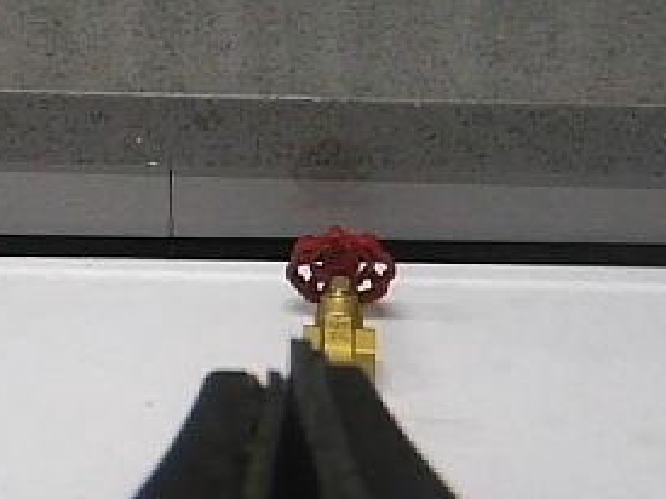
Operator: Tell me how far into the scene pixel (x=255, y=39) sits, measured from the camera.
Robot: Roughly 24.7 inches.
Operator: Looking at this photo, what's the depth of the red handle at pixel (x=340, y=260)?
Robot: Roughly 22.0 inches.
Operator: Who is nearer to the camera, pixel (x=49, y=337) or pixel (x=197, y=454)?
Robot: Pixel (x=197, y=454).
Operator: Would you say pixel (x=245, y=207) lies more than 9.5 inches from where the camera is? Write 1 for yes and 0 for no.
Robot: 1
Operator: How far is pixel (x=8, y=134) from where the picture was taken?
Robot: Roughly 22.5 inches.
